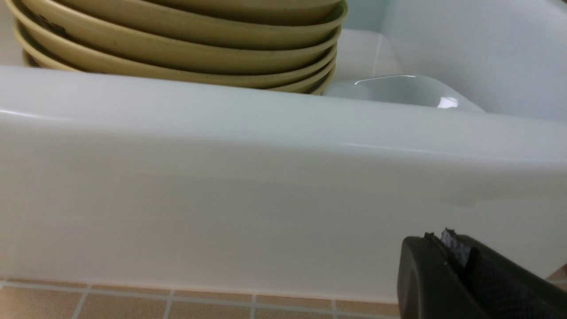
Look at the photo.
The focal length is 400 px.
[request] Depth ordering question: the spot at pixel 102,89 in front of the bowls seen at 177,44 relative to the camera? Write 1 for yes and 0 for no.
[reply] 1
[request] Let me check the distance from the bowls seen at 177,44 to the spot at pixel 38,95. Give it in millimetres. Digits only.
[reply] 79
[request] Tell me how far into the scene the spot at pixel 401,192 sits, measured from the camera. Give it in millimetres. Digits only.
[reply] 176
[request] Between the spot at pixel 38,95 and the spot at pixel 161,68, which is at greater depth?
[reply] spot at pixel 161,68
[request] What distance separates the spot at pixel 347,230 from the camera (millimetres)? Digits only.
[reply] 203
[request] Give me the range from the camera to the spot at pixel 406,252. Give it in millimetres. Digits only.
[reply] 111
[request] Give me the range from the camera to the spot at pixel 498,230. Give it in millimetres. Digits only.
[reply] 200
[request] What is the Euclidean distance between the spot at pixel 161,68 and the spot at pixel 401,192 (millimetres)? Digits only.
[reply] 144
